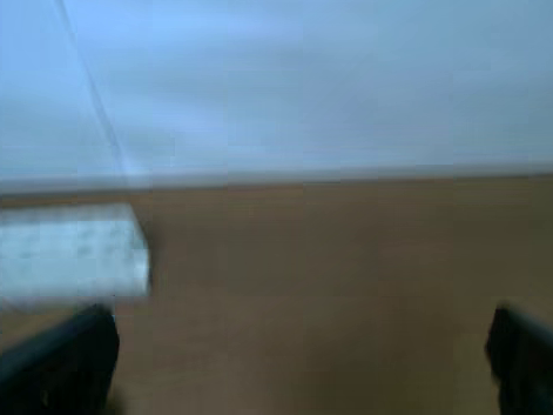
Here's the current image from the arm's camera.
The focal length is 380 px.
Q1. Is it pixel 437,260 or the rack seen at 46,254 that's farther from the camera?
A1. Pixel 437,260.

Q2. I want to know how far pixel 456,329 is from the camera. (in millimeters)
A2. 429 millimeters.

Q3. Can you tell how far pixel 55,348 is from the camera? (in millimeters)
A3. 79 millimeters.

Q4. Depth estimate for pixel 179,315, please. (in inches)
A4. 17.7 inches.

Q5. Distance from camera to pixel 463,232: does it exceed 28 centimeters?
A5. Yes.

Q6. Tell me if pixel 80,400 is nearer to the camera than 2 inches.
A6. No.

